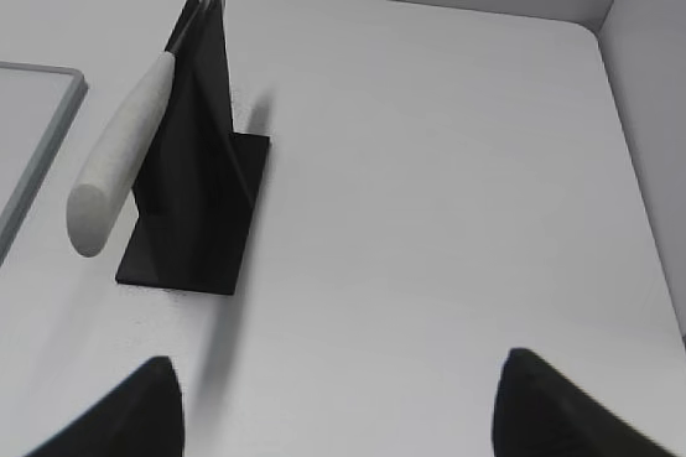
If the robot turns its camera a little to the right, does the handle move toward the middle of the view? no
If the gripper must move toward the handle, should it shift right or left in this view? left
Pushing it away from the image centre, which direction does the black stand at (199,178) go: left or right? left
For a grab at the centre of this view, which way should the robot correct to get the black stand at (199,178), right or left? left
